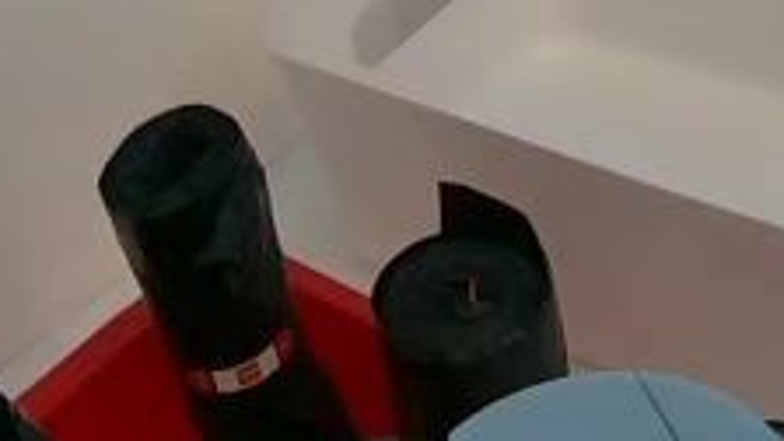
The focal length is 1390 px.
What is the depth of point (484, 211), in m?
0.366
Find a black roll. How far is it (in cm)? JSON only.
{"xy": [463, 302], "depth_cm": 33.9}
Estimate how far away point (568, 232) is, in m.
0.478
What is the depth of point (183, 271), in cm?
38.7
